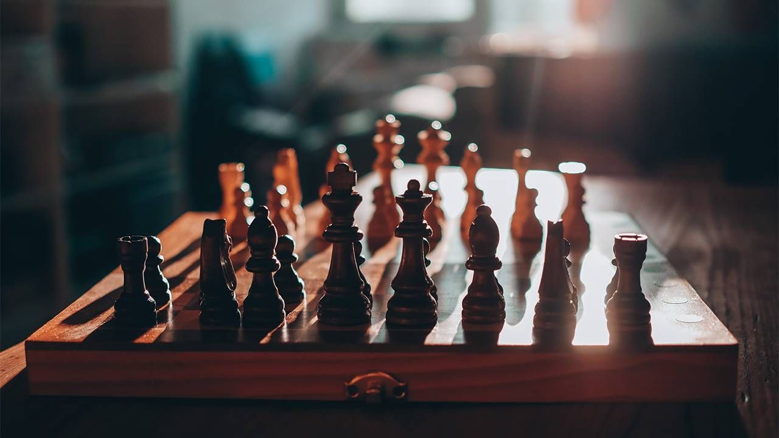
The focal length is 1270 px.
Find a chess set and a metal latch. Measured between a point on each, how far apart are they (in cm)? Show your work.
Chess set: at (395, 295), depth ≈ 53.5 cm
Metal latch: at (375, 388), depth ≈ 50.6 cm
Gap across the image ≈ 3.6 cm
Depth gap = 53.5 - 50.6 = 2.9 cm
Distance = √(gap across the image² + depth gap²) = √(3.6² + 2.9²) = 4.6 cm
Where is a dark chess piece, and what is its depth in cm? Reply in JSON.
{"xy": [342, 257], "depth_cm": 54.4}
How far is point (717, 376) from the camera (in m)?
0.505
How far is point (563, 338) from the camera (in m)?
0.513
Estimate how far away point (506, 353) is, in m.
0.505
